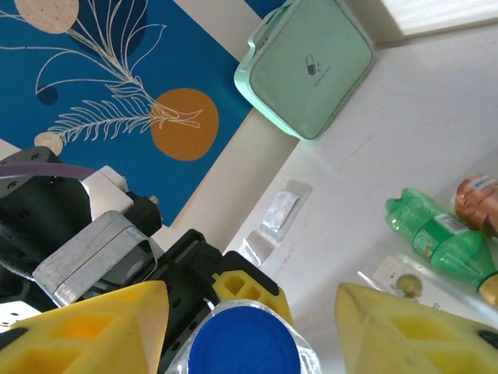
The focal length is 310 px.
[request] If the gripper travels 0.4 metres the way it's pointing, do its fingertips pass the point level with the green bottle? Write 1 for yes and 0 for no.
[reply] 1
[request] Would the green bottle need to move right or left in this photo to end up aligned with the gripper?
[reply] Left
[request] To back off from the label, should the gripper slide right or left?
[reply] Left
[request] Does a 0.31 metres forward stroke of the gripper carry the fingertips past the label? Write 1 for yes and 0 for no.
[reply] 1
